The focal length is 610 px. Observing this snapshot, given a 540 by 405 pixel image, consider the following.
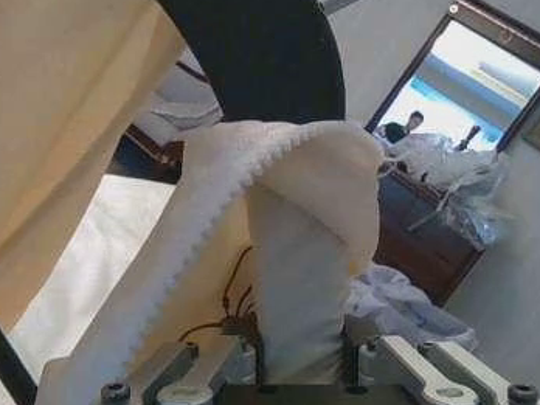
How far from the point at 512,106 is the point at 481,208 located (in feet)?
2.399

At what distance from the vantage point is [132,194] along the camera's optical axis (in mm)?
991

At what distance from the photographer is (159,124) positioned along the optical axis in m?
3.230

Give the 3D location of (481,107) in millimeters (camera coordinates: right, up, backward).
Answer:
(1168, 524, -3346)

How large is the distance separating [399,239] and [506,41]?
1275mm

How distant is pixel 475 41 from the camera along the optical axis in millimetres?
3366

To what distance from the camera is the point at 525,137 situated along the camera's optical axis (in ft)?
10.797

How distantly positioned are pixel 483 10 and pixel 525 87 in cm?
48.5

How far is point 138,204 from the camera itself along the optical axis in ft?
3.167

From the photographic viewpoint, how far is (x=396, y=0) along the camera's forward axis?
3570 mm

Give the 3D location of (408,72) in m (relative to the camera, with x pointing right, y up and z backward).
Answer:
(0.794, 0.748, -3.469)

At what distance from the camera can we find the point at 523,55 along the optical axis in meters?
3.262

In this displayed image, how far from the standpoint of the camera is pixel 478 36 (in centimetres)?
336.2

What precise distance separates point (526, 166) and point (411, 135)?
2.140 feet
